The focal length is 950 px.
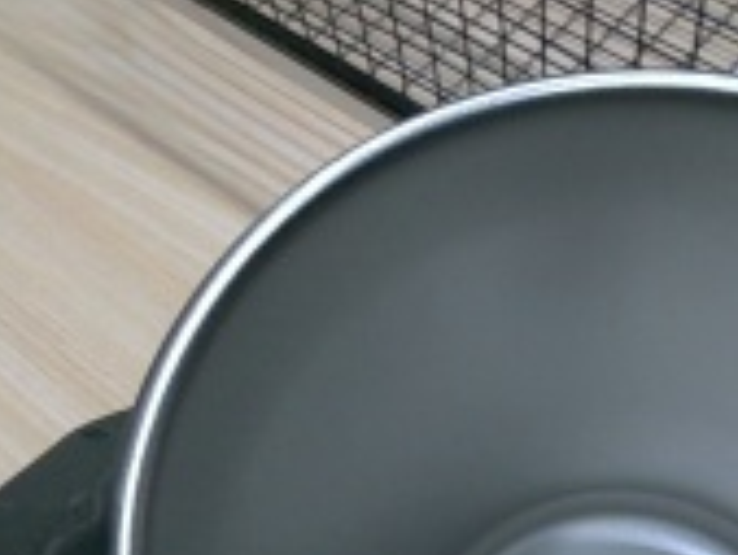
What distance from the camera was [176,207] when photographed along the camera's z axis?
0.288m

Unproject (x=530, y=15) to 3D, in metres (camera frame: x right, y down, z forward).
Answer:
(0.052, -0.082, 0.304)

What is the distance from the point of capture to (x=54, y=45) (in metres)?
0.340

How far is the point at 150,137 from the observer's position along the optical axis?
1.007ft

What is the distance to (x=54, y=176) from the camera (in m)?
0.304

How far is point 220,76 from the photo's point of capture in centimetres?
31.8

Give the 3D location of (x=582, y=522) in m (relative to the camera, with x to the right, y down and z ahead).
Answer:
(0.022, 0.026, 0.096)

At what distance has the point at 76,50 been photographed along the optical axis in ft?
1.106

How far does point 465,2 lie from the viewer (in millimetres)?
312

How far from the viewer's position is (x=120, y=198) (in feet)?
0.966

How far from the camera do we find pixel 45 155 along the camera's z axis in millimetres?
310

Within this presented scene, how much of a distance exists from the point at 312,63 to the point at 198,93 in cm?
3.6

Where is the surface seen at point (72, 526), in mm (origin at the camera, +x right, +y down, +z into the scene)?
(-20, 17, 69)
